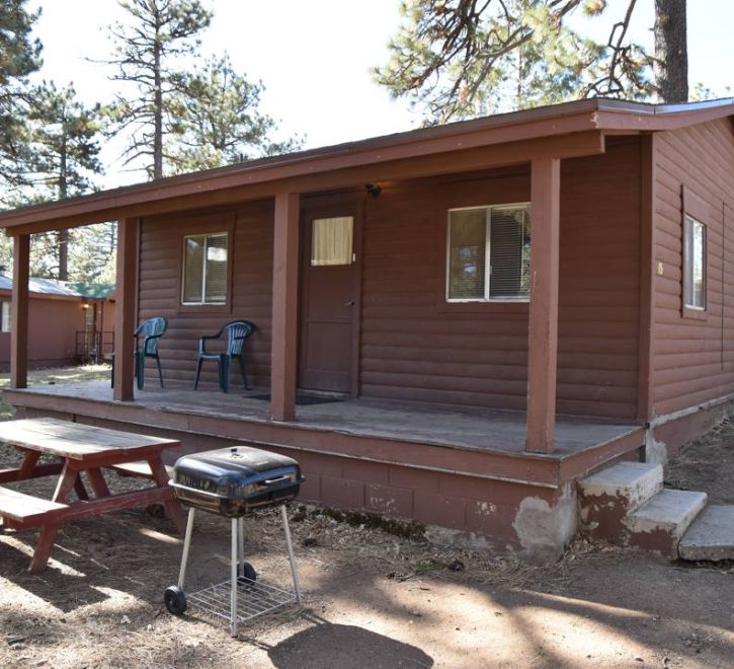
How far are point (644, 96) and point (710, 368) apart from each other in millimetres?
5908

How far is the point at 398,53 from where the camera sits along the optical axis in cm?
1116

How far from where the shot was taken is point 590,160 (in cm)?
534

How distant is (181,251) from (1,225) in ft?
6.32

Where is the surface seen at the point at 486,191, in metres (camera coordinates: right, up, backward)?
(1.02, 1.22, -5.86)

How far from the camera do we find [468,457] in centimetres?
389

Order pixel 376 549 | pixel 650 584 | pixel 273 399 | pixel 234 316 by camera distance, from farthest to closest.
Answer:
pixel 234 316 > pixel 273 399 > pixel 376 549 > pixel 650 584

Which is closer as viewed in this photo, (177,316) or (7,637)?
(7,637)

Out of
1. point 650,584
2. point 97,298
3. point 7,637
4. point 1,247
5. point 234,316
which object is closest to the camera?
point 7,637

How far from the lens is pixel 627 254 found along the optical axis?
16.9 ft

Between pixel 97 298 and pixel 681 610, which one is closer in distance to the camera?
pixel 681 610

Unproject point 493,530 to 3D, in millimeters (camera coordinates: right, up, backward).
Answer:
(704, -1090, -3814)

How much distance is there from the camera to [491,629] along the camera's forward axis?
2.92m

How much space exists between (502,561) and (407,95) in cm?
955

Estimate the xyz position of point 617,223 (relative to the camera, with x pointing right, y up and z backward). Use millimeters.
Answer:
(1903, 844, -5219)

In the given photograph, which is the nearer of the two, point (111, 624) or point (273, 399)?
point (111, 624)

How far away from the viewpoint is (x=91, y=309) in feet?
67.1

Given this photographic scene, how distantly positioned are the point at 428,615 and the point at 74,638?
1.48 m

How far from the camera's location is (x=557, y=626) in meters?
2.93

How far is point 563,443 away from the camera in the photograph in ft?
13.3

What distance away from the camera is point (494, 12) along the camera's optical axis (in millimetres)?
10586

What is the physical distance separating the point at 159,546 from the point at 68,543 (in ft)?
1.74

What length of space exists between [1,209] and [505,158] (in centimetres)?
2173
